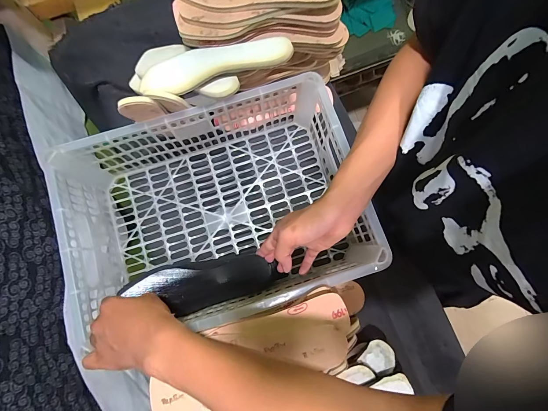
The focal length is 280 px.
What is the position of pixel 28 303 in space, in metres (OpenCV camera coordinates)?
(-0.411, 0.164, 0.469)

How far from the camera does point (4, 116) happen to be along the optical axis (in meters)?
0.56

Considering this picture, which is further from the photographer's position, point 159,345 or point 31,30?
point 31,30

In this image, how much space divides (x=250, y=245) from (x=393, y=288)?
27.9cm

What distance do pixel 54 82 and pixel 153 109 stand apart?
0.58 metres

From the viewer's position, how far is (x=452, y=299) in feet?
1.68

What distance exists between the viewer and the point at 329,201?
350 mm

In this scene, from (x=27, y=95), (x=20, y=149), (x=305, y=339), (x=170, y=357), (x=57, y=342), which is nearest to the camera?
(x=170, y=357)

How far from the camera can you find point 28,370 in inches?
17.42

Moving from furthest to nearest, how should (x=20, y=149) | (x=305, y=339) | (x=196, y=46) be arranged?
(x=20, y=149)
(x=196, y=46)
(x=305, y=339)

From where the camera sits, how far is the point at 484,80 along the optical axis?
0.737ft

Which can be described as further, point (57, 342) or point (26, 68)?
point (26, 68)

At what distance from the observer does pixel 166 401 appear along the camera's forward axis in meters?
0.33

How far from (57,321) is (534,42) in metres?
0.74

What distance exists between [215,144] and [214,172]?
0.06 meters

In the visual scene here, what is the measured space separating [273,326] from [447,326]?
35.0cm

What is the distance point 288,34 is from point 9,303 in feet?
1.99

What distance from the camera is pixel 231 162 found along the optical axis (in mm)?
556

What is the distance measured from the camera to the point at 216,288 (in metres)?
0.54

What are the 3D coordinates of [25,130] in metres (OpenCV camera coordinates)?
(-0.528, -0.159, 0.596)

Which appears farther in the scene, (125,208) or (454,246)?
(125,208)

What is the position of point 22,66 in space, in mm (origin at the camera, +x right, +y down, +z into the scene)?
(-600, -332, 669)

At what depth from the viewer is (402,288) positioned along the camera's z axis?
51.7 centimetres
